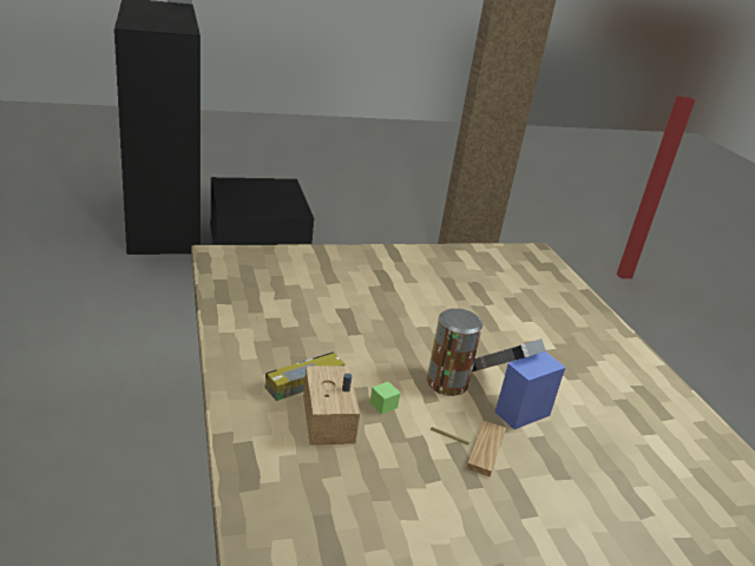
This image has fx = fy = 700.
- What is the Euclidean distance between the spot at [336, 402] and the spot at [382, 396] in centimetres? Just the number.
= 8.7
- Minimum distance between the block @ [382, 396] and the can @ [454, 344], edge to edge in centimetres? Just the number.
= 7.2
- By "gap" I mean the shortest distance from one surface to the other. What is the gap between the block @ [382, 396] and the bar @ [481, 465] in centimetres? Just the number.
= 12.3
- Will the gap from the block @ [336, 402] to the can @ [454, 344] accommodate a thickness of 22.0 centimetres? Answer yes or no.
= no
